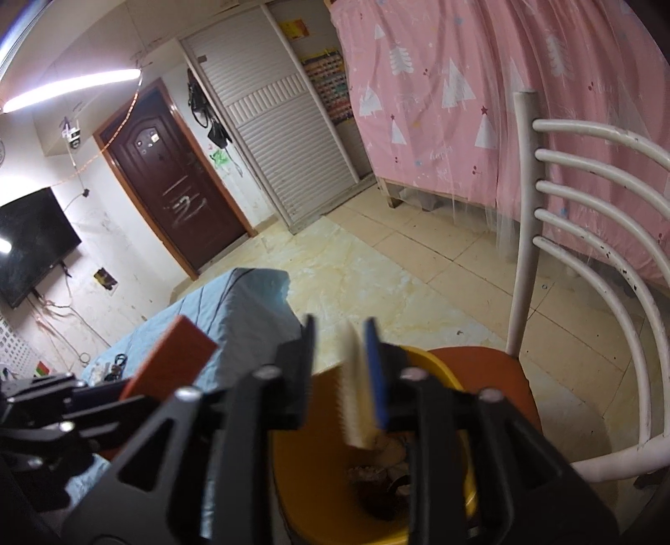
> What depth would a depth sensor at the camera report for pixel 168,190 (m)?
2.18m.
> distance from camera to pixel 185,198 (m)?
2.29m.
> Distance, pixel 331,98 to pixel 363,469 (m)?
2.37m.
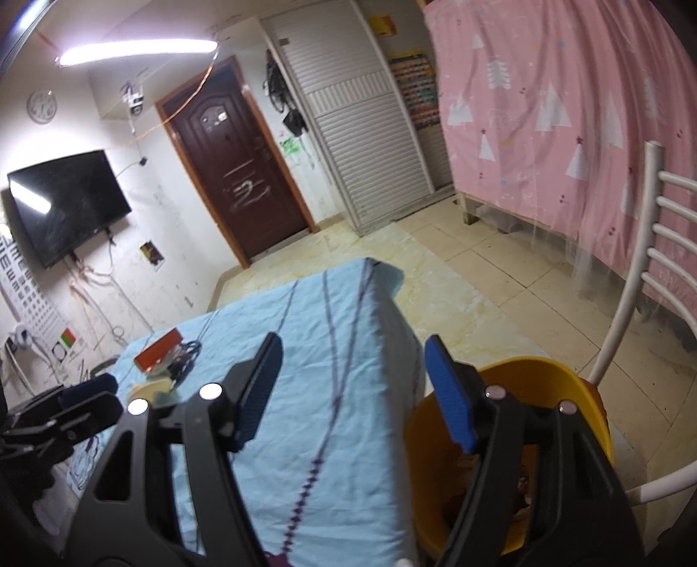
> What depth would a depth sensor at the camera report for pixel 503,241 (m)?
1.46m.
> distance from camera to pixel 384,236 (m)?
2.09m.
> Distance, the brown door near 235,161 to pixel 503,241 (m)?
2.44m.
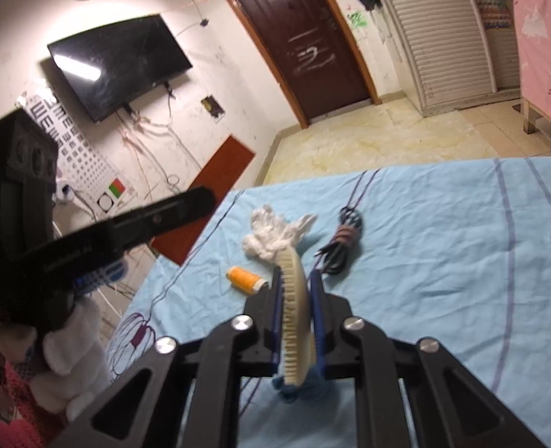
> What depth would a depth sensor at the camera report for pixel 194,255 (m)?
0.35m.
> distance from camera to pixel 211,244 (m)?
0.35m.
> Distance, pixel 211,244 to the cream brush near 295,315 (m)?
0.26m.
